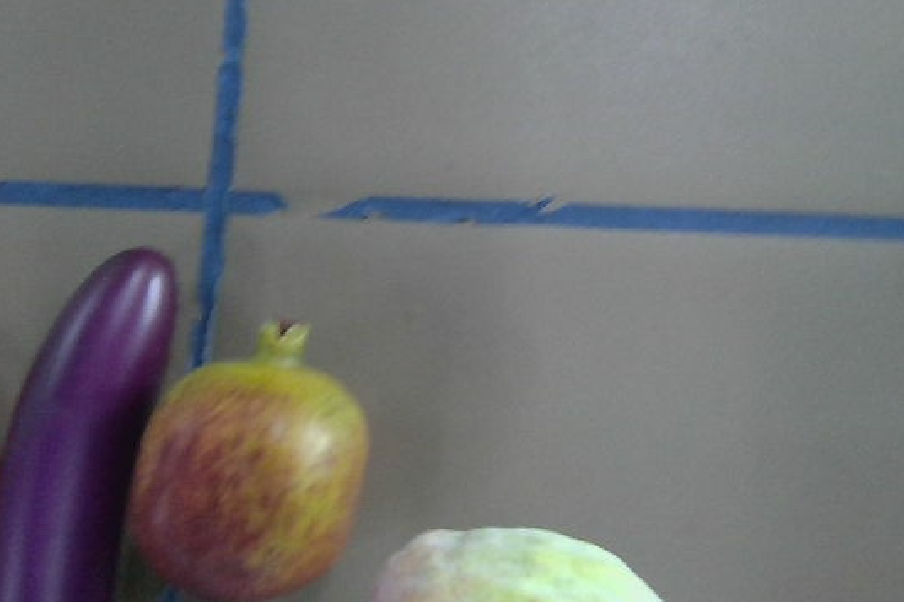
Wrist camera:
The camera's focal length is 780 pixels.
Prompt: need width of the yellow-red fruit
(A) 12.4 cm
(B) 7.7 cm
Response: B

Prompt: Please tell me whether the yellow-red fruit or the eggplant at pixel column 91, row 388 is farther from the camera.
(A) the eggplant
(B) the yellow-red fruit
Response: A

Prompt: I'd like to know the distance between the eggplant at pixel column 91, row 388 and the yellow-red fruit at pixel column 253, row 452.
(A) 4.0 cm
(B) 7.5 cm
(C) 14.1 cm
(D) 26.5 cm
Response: B

